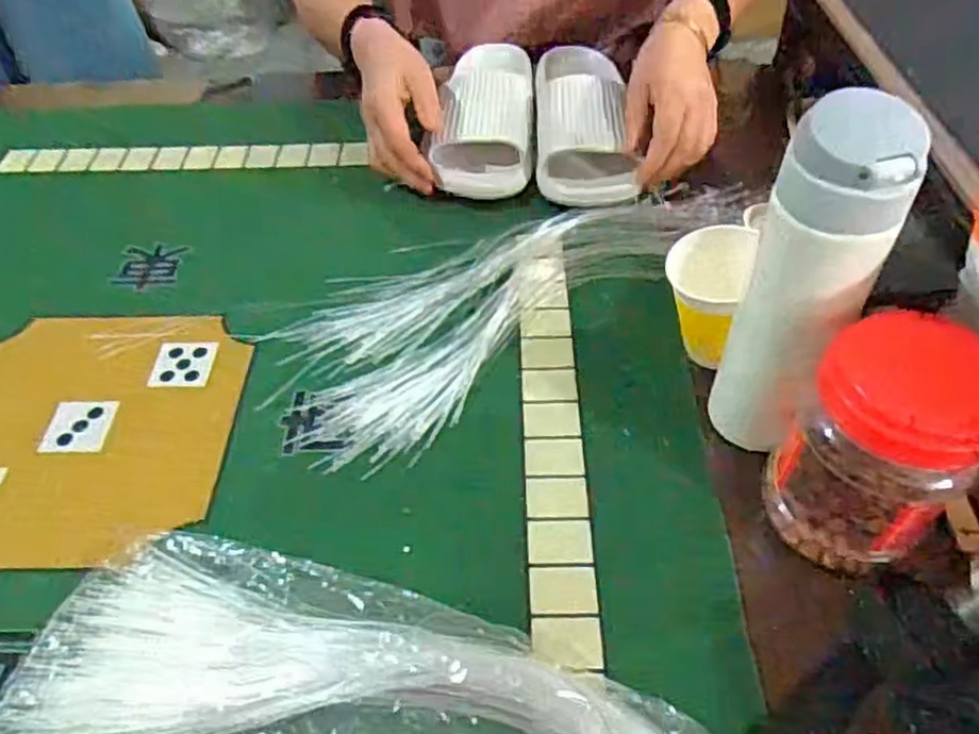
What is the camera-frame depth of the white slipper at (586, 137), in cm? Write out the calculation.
Edge pixels: (571, 45), (590, 207)
Actual size across the line of sight: about 15.5 cm
Apparent size = sqrt((590 - 571)^2 + (207 - 45)^2) = 163 px
Focal length: about 750 px
Depth = focal length * actual size / apparent size = 750 * 15.5 / 163 = 71.3 cm
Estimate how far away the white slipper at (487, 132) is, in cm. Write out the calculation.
Edge pixels: (485, 43), (485, 201)
Actual size across the line of sight: about 15.2 cm
Apparent size = 201 - 43 = 158 px
Depth = focal length * actual size / apparent size = 750 * 15.2 / 158 = 72.2 cm
